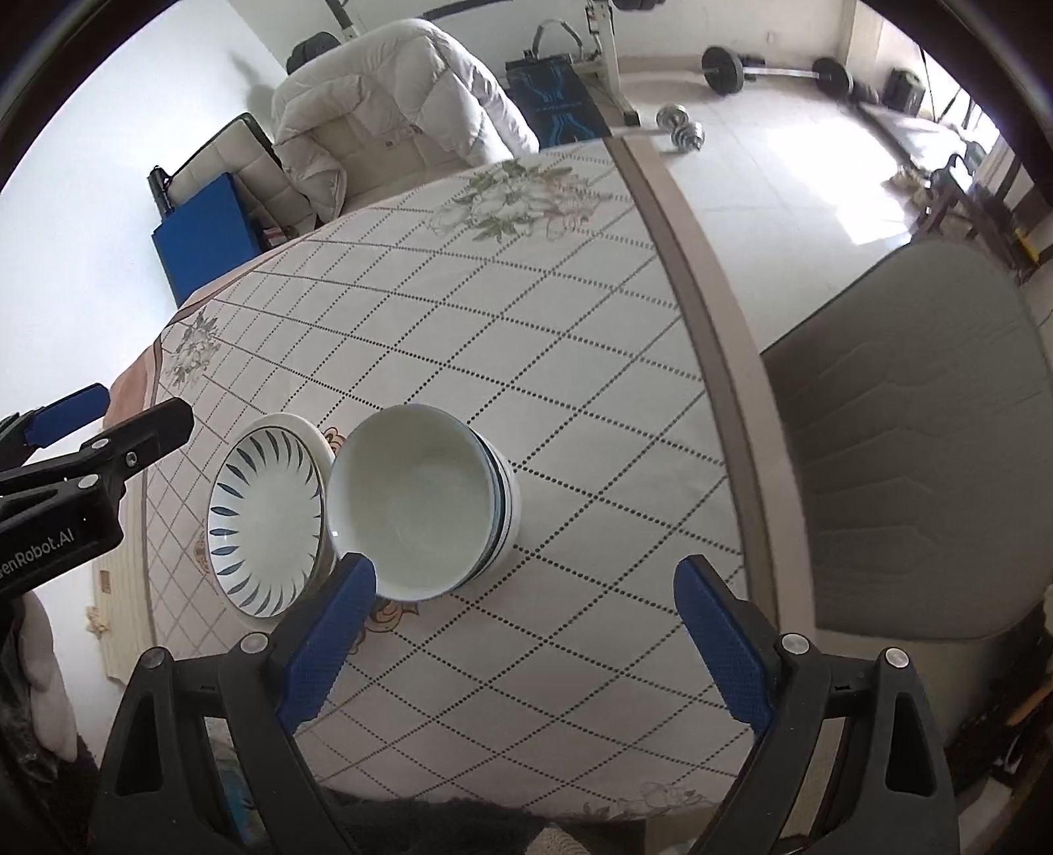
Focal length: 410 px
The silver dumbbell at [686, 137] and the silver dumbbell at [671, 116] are 156mm apart.
